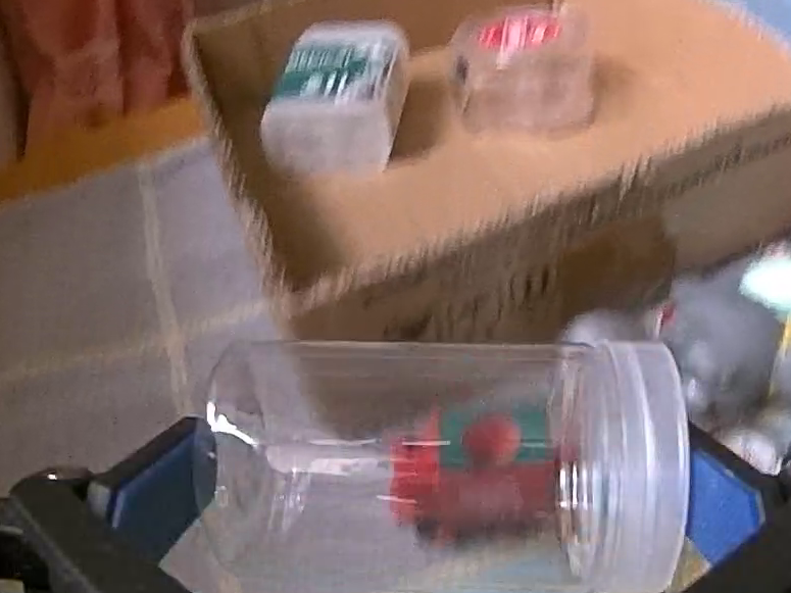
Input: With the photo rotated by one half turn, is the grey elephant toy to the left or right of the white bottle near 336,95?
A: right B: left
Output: B
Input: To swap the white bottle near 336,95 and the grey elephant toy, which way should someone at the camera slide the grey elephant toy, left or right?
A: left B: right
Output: A
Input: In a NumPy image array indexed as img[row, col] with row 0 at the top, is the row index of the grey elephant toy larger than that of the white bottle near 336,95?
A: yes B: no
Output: A
